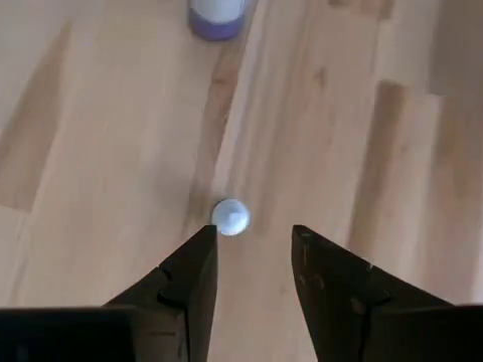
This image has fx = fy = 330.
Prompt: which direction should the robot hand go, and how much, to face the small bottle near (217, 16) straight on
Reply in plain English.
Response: Move 1.6 cm to the left and 7.7 cm up.

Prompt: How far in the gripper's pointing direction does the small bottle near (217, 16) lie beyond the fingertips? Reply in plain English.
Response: About 9.5 cm, forward only.

